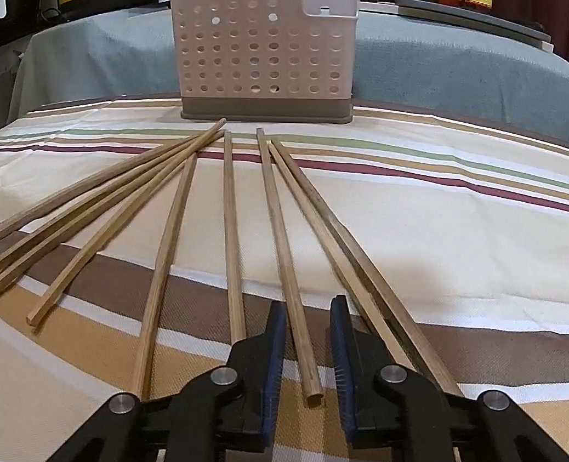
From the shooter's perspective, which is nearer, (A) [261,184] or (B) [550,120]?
(A) [261,184]

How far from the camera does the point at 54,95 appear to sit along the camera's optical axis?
631 millimetres

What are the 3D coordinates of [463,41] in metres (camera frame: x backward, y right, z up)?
(-0.395, 0.266, 0.289)

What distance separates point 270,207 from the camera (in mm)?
201

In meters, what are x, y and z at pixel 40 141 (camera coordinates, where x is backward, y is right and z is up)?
(-0.341, -0.321, 0.114)

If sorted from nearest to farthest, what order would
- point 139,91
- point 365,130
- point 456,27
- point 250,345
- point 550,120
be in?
point 250,345 < point 365,130 < point 550,120 < point 456,27 < point 139,91

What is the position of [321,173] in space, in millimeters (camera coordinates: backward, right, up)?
(-234, 26, 41)

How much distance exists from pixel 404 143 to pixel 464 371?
0.217 meters

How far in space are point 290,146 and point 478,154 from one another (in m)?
0.172

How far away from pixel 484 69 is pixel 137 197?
48.8 centimetres

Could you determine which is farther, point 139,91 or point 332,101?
point 139,91

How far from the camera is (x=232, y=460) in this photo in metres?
0.091

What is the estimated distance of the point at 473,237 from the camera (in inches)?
6.86

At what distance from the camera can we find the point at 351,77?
0.295 m

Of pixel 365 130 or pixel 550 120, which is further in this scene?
pixel 550 120

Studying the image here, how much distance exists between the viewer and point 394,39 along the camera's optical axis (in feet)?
1.371

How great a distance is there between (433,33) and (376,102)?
0.190m

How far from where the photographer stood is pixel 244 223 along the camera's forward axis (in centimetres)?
19.1

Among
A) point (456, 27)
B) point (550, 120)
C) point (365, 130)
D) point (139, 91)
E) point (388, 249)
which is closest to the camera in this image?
point (388, 249)

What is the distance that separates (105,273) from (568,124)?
2.056ft

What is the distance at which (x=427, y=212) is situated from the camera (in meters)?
0.194

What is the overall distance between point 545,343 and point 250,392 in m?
0.133

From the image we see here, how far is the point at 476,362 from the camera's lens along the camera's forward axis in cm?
11.2
